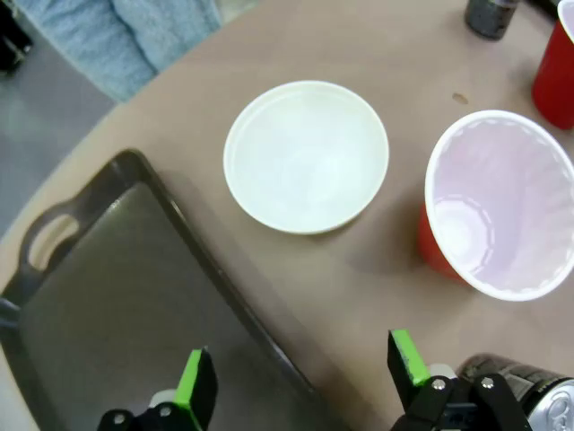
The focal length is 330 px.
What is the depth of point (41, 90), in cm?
133.0
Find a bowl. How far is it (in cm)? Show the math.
Position in the image: (305, 155)
Endpoints: (235, 121), (377, 192)
Apparent size = √((377 − 235)² + (192 − 121)²) = 159 px
Real size ≈ 11.8 cm
Depth = focal length × real size / apparent size = 330 × 11.8 / 159 = 24.5 cm
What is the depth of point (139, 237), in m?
0.247
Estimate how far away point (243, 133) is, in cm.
24.3
